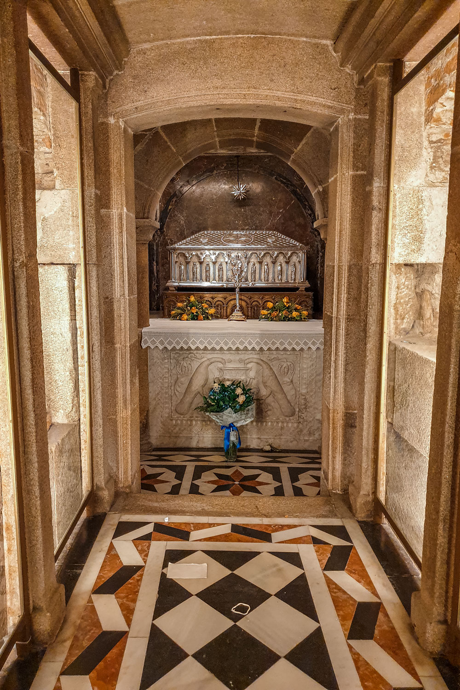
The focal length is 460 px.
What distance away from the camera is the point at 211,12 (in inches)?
98.5

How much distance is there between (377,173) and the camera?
2666 millimetres

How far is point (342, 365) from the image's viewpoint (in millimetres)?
3045

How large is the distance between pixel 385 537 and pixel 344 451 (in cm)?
62

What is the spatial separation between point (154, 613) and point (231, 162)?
7349mm

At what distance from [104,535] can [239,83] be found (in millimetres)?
2792

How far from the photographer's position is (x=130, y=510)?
296cm

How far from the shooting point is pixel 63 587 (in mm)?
2025

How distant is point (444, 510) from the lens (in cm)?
179

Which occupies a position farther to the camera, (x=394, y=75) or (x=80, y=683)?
(x=394, y=75)

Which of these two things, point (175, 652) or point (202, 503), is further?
point (202, 503)

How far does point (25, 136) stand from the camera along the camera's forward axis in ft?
5.74

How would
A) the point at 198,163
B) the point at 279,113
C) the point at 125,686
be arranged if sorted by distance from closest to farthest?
the point at 125,686 < the point at 279,113 < the point at 198,163

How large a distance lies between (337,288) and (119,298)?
1.43 meters

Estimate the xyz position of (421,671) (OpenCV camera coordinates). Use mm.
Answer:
(722, 1232, 1753)

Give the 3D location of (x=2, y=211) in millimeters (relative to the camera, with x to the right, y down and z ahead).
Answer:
(-828, -487, 1690)

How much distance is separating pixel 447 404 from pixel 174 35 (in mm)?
2538

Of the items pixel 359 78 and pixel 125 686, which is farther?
pixel 359 78

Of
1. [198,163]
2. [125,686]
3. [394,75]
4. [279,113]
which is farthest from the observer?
[198,163]

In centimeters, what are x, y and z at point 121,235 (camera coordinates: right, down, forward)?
(-70, -71, 300)

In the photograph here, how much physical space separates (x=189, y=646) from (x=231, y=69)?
3.03 m

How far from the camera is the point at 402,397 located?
2.51 m

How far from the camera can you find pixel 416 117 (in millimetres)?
2537
